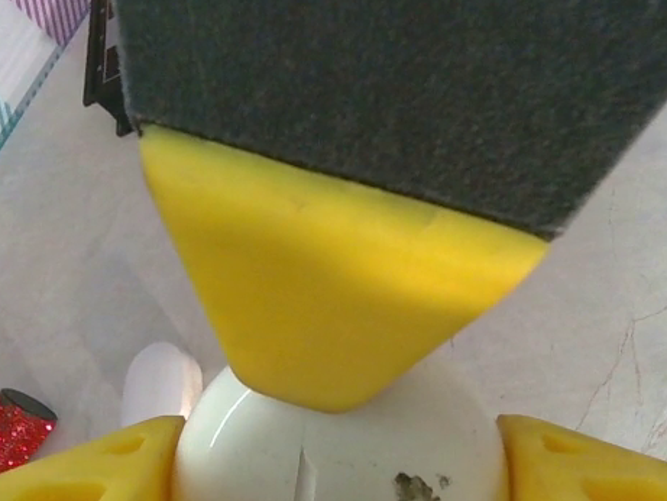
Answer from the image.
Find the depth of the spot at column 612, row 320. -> Approximately 26.7 cm.
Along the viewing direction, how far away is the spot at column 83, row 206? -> The spot at column 83, row 206 sits about 45.0 cm away.
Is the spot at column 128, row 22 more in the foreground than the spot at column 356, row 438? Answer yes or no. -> Yes.
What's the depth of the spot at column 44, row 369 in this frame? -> Maybe 38.6 cm.
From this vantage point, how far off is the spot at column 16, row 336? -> It's 41.1 cm away.
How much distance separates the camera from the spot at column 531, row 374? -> Maybe 26.9 cm.
